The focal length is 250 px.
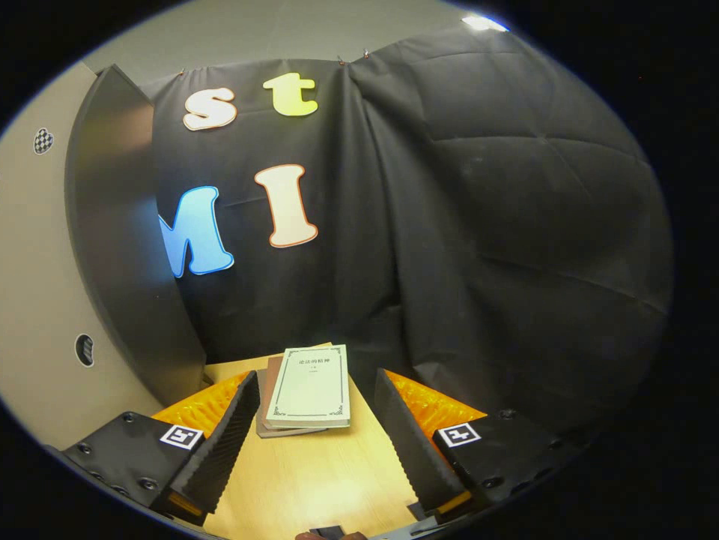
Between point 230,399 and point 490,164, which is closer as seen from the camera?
point 230,399

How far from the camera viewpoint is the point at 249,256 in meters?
0.697

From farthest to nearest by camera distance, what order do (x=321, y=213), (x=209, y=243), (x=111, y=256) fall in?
(x=321, y=213) > (x=209, y=243) > (x=111, y=256)

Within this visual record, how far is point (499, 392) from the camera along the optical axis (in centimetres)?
54.9

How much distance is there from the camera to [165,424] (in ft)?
0.166

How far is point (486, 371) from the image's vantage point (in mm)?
596

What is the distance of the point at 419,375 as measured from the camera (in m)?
0.723

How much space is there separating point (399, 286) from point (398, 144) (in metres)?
0.548

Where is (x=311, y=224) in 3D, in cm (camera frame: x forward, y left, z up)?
(76.4, 15.6, 17.1)

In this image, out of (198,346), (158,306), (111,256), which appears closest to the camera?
(111,256)

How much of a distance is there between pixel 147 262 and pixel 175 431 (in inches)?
17.07

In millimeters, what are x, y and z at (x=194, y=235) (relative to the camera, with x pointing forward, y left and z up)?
(582, 487, 122)

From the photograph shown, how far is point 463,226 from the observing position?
0.634 meters

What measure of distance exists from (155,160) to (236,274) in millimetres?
523

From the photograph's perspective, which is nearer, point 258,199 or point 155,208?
point 155,208

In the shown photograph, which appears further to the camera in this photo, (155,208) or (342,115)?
(342,115)

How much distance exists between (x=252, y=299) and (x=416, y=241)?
0.572 m

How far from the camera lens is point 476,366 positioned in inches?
24.56

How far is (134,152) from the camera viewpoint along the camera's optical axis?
0.245 meters

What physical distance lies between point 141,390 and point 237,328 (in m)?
0.528

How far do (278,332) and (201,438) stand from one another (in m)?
0.787

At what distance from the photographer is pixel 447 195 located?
25.37 inches

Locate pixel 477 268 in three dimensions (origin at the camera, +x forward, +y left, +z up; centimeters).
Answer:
(62.3, -33.9, 0.8)
